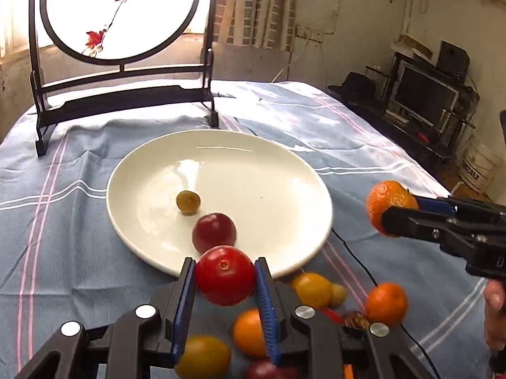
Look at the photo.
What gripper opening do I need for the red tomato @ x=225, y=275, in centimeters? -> Maybe 2.7 cm.
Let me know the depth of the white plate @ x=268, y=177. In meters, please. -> Roughly 0.336 m.
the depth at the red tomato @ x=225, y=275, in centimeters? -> Somewhere near 10.4 cm.
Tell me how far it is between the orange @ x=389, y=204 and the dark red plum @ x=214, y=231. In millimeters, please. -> approx 142 mm
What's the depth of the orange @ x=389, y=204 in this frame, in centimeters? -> That's 13.7 cm.
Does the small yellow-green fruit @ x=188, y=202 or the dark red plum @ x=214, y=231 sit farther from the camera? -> The small yellow-green fruit is farther.
